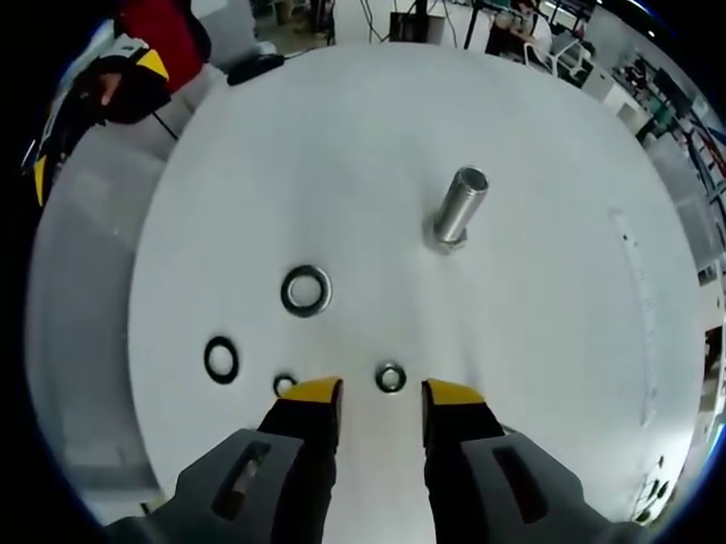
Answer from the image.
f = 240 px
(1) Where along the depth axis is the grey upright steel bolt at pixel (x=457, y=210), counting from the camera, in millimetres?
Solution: 123 millimetres.
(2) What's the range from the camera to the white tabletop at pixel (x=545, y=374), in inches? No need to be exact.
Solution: 5 inches.
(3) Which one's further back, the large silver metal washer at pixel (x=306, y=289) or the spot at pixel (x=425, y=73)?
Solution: The spot at pixel (x=425, y=73).
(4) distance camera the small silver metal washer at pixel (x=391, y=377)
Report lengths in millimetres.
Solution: 139 millimetres.
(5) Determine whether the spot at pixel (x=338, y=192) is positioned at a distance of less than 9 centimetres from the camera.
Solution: No.
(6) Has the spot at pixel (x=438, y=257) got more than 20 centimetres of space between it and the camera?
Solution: No.
